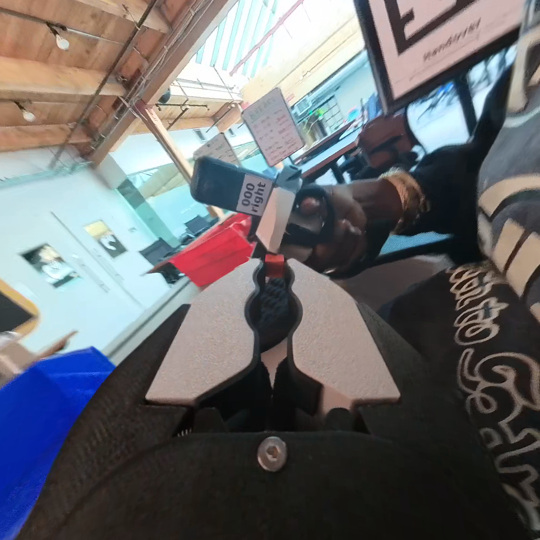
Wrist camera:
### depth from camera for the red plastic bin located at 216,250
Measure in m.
0.551 m

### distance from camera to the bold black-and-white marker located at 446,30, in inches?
17.0 in

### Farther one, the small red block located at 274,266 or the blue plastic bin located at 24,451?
the blue plastic bin

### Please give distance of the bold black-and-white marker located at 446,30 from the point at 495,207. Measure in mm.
486 mm

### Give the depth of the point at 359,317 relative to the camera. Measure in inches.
3.4 in

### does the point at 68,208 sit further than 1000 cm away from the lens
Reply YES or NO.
NO

